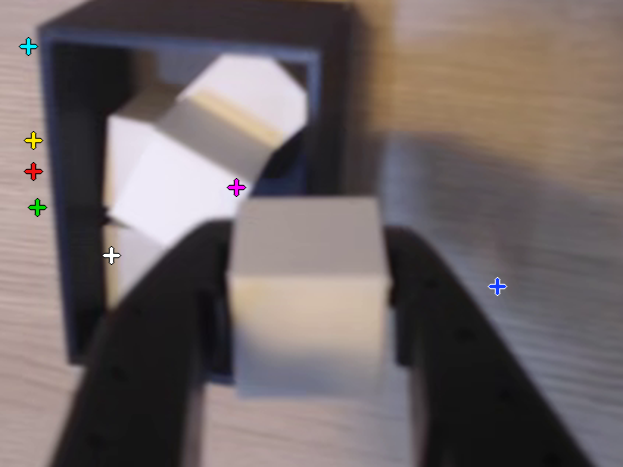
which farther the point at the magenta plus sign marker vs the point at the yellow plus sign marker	the point at the yellow plus sign marker
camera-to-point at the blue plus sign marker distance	17.3 centimetres
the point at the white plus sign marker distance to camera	15.6 centimetres
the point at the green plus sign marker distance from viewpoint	17.7 centimetres
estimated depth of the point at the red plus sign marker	17.4 centimetres
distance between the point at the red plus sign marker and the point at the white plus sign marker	4.0 centimetres
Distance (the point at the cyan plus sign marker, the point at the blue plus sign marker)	14.0 centimetres
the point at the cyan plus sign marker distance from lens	16.2 centimetres
